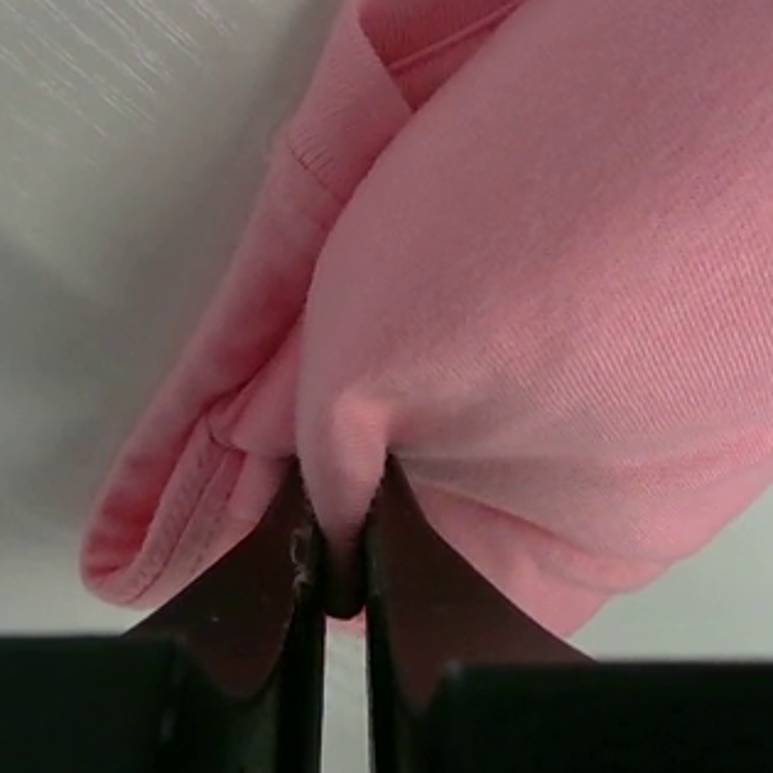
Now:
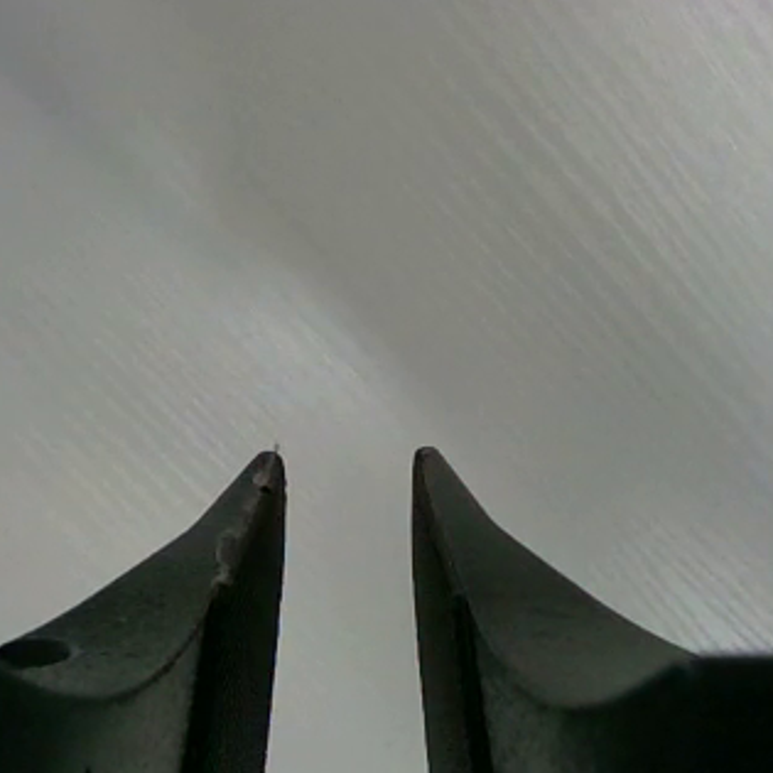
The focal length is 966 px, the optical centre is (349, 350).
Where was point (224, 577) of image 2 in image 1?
on the gripper
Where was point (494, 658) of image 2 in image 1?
on the gripper
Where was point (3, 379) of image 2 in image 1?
out of view
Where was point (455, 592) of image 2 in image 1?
on the gripper
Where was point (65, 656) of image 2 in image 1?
on the gripper
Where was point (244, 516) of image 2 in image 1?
on the gripper
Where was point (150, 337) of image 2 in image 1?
out of view
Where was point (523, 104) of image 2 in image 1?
out of view
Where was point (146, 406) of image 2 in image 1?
out of view
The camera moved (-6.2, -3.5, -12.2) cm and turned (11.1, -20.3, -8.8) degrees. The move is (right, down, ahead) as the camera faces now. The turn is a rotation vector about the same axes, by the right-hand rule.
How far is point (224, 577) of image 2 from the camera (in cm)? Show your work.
In image 1: it moves with the camera, so can't triangulate
Estimated depth ≈ 9.6 cm
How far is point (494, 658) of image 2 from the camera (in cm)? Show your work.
In image 1: it moves with the camera, so can't triangulate
Estimated depth ≈ 7.5 cm
